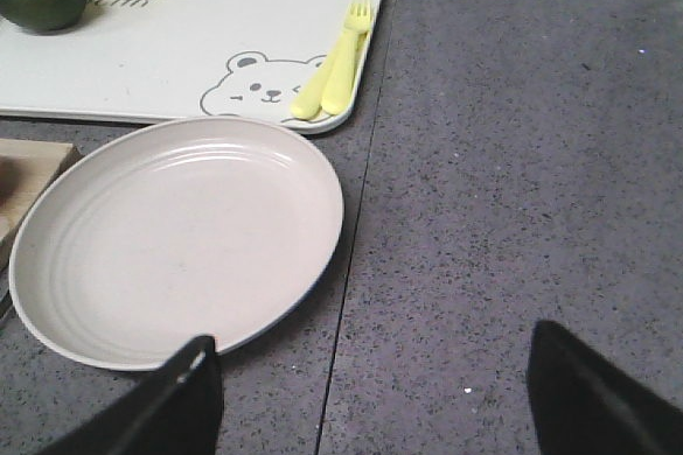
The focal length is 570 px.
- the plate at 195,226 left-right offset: left 121 millimeters
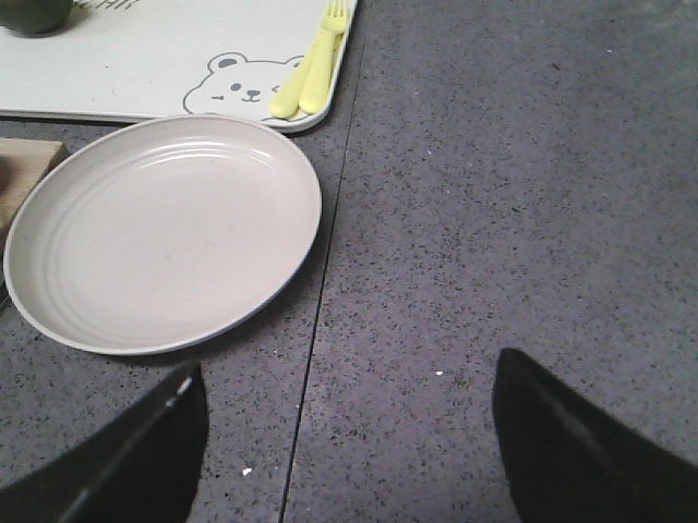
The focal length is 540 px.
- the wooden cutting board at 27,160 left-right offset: left 244 millimeters
